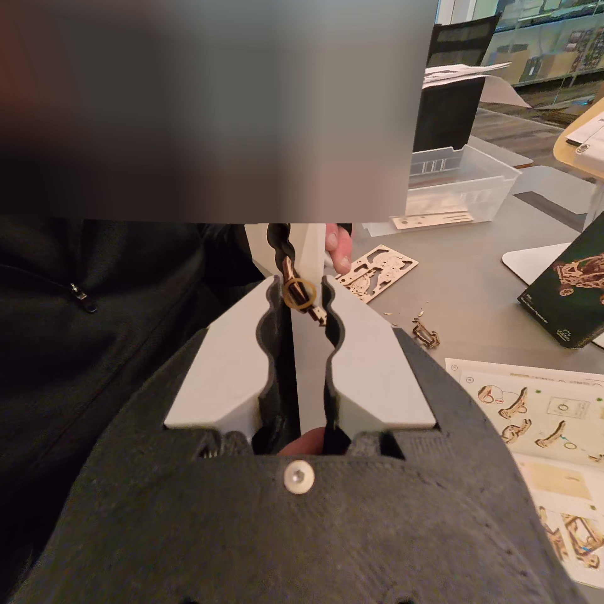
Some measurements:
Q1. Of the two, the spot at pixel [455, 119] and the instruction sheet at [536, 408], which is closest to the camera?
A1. The instruction sheet at [536, 408]

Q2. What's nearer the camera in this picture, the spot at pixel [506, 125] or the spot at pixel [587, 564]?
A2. The spot at pixel [587, 564]

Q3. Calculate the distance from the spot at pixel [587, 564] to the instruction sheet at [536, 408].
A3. 11.3 cm

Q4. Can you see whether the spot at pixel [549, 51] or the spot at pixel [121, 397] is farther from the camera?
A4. The spot at pixel [549, 51]

